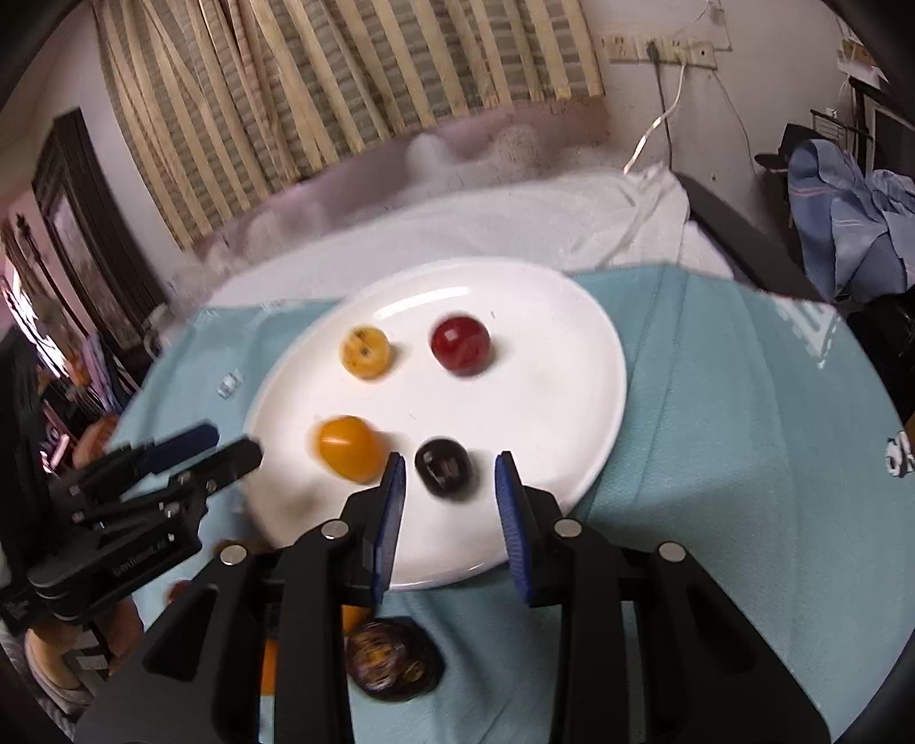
- need width of the small dark fruit at pixel (444, 467)
[a] 1.4 centimeters [b] 2.6 centimeters [c] 4.8 centimeters [d] 0.8 centimeters
- [b] 2.6 centimeters
- In the real world, how wide is the speckled yellow fruit at pixel (365, 351)?
[a] 7.2 centimeters [b] 4.1 centimeters
- [b] 4.1 centimeters
- For the red fruit at pixel (461, 345) and the orange fruit at pixel (349, 448), which is farther from the camera?
[a] the red fruit [b] the orange fruit
- [a] the red fruit
- closest to cam between the white plate at pixel (572, 367) and the speckled yellow fruit at pixel (365, 351)?
[a] the speckled yellow fruit [b] the white plate
- [b] the white plate
- Can you tell me whether the small dark fruit at pixel (444, 467) or the dark round fruit at pixel (395, 661) is closer to the camera?
[a] the dark round fruit [b] the small dark fruit
- [a] the dark round fruit
- What would you say the width of the red fruit at pixel (461, 345) is?
[a] 3.7 centimeters [b] 2.1 centimeters [c] 6.4 centimeters [d] 1.2 centimeters
- [a] 3.7 centimeters
